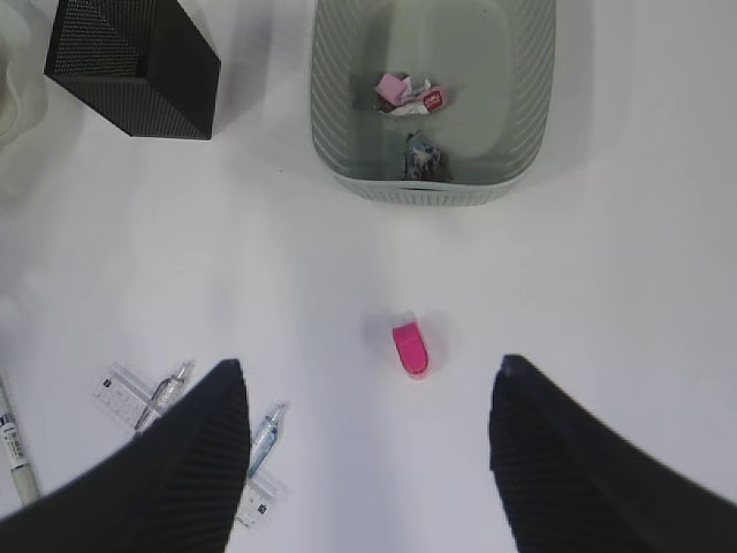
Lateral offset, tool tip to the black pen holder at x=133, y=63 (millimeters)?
left by 185 millimeters
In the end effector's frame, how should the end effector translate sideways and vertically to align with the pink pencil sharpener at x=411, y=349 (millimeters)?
right by 36 millimeters, down by 147 millimeters
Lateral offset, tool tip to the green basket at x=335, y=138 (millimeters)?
left by 16 millimeters
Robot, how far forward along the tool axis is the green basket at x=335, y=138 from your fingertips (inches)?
12.8 inches
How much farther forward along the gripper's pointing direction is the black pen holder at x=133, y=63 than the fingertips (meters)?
0.401 meters
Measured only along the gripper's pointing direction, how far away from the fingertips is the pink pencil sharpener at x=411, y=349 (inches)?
8.9 inches
